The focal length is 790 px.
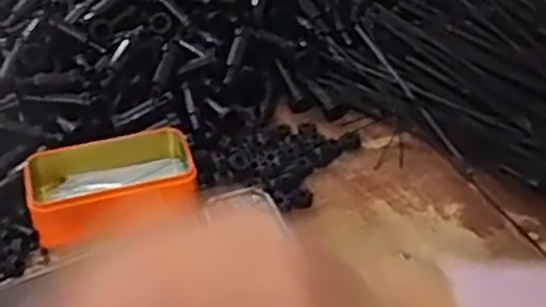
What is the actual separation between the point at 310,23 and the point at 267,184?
0.719ft

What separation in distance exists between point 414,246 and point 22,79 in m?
0.394

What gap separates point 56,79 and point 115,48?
0.068 m

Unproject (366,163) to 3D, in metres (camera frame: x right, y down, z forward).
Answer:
(0.084, 0.008, 0.742)

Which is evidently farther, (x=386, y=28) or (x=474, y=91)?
(x=386, y=28)

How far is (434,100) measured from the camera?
0.757m

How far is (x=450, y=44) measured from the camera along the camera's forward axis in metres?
0.789

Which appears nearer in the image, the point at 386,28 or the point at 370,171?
the point at 370,171

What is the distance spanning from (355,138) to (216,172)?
13.9cm

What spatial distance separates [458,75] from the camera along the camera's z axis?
763mm

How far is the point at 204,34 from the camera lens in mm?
806

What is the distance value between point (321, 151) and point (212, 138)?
101 mm

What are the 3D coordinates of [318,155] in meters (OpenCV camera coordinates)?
(0.041, 0.001, 0.739)

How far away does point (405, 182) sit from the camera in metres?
0.724

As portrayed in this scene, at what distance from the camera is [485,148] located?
0.720 meters

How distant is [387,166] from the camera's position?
0.738 m

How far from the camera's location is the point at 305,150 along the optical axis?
0.741 metres

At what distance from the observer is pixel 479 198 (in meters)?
0.691

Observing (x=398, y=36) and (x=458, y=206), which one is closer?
(x=458, y=206)

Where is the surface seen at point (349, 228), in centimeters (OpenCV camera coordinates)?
(6.2, 6.2, 68.2)

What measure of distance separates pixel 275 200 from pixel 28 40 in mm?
305
